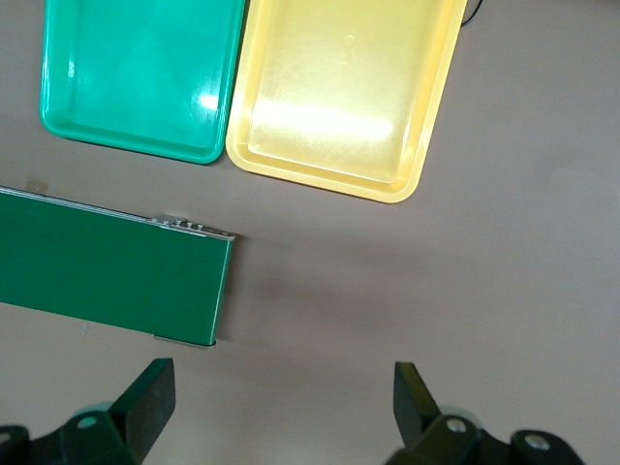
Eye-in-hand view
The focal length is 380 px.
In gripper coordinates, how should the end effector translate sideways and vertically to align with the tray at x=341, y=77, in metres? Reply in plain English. It's 0.054 m to the right and 0.231 m up.
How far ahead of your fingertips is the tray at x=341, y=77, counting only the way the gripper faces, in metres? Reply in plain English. Close to 0.373 m.
